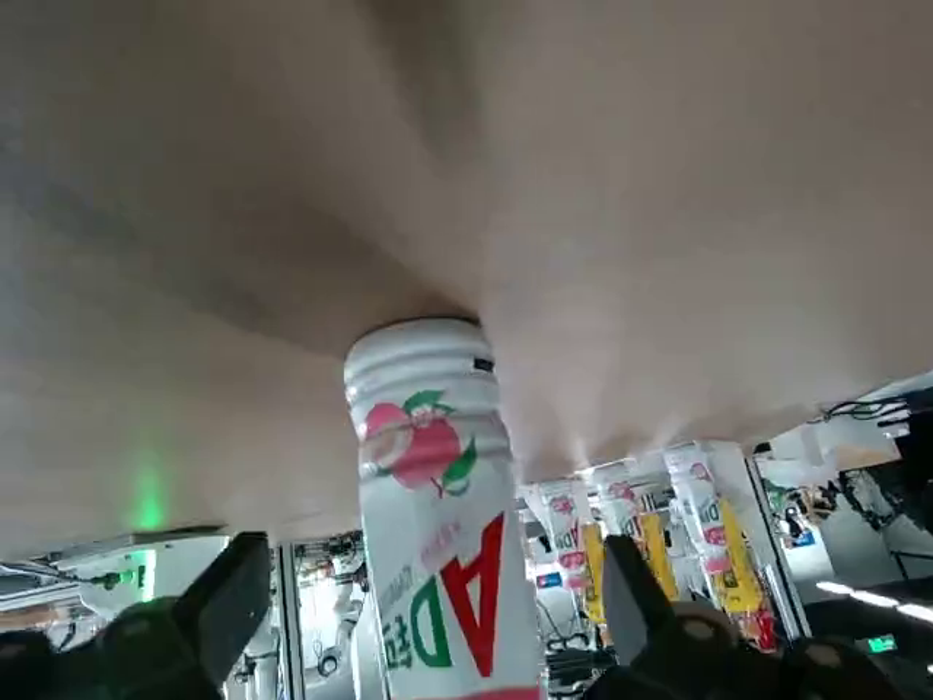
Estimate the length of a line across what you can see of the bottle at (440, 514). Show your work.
Physical size ≈ 5.8 cm
Opposite edges: (361, 525), (513, 504)
Apparent size = √((513 − 361)² + (525 − 504)²) = 153 px
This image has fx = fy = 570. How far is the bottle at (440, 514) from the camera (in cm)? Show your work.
Depth = focal length × physical size ÷ apparent size = 570 × 5.8 ÷ 153 = 21.6 cm
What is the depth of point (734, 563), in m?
0.885
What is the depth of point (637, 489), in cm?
98.6
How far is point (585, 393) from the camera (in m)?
0.409
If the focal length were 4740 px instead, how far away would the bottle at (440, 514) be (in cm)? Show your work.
Depth = focal length × physical size ÷ apparent size = 4740 × 5.8 ÷ 153 = 179.7 cm
